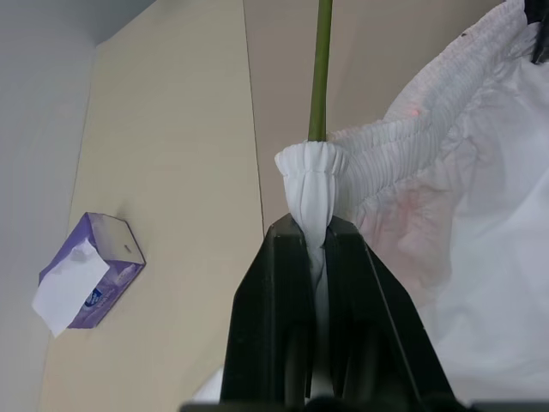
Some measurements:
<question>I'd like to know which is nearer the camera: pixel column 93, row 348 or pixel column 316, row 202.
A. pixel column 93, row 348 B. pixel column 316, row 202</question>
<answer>B</answer>
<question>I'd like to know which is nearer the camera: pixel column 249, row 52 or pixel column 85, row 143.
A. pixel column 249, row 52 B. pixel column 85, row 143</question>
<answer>A</answer>
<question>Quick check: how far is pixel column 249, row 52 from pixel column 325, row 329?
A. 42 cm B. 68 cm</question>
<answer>A</answer>
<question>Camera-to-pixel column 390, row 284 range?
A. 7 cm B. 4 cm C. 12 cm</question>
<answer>A</answer>
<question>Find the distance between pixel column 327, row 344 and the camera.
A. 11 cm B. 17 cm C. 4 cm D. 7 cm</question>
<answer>D</answer>
